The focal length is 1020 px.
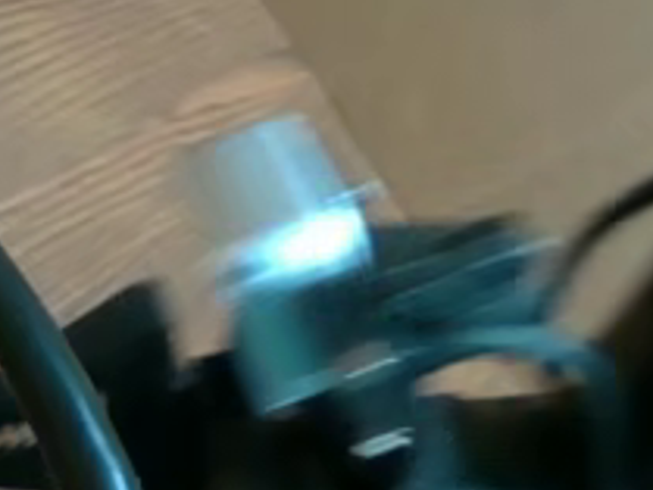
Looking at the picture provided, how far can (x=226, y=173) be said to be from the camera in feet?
0.617

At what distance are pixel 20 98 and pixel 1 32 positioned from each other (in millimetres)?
50

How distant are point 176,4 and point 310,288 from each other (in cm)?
72.9

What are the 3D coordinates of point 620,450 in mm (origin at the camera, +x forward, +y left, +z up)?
(220, -61, -44)

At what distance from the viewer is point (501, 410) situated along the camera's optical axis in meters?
0.247

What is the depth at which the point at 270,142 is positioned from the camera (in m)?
0.193

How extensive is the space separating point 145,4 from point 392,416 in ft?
2.227

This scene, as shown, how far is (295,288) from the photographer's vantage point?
169mm

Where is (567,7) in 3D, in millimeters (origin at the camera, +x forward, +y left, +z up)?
(905, -203, 203)

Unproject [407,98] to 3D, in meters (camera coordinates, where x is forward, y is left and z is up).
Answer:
(0.978, -0.073, 0.138)

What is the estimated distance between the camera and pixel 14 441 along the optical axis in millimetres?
245

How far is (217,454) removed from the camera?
0.217 meters

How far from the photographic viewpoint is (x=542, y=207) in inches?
38.28

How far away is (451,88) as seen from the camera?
37.82 inches

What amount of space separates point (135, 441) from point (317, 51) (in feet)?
2.575

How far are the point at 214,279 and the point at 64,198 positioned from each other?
13.4 centimetres

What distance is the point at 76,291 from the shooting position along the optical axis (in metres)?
0.603

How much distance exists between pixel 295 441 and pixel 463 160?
2.574 feet
